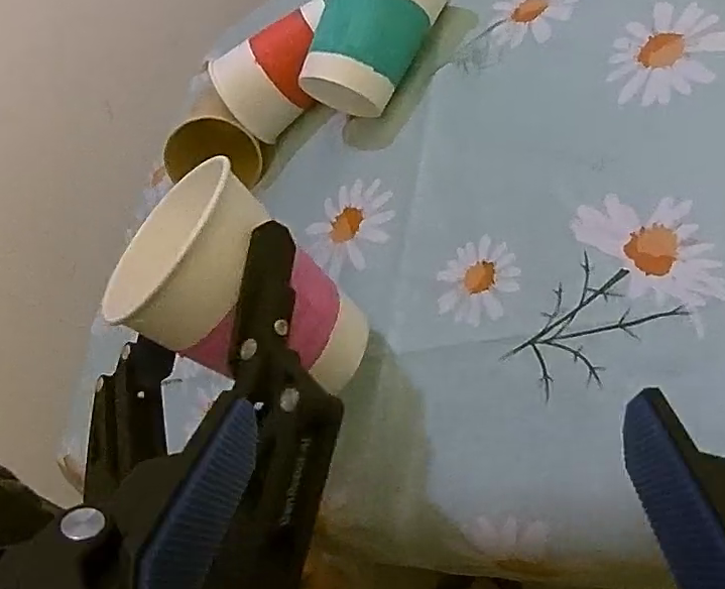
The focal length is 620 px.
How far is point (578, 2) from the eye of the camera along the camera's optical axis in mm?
282

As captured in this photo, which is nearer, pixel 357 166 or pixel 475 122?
pixel 475 122

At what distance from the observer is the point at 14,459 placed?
2.349 feet

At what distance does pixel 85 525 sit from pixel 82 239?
2.833 ft

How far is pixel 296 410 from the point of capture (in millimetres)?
174

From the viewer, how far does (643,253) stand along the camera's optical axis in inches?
7.97

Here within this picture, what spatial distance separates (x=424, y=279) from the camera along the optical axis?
27.4cm

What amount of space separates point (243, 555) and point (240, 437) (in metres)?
0.076

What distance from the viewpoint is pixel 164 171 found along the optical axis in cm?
58.3

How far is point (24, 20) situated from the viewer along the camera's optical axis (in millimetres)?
787

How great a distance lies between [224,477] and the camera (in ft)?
0.328

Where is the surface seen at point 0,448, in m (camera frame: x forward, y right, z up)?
(0.704, -0.484, -0.210)

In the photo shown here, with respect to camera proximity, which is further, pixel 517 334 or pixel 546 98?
pixel 546 98

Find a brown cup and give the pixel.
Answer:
(212, 143)

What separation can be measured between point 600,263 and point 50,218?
0.809 meters

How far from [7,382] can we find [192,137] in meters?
0.527

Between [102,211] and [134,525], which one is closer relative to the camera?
[134,525]

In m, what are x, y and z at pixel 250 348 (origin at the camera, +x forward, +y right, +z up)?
(0.196, -0.036, -0.017)
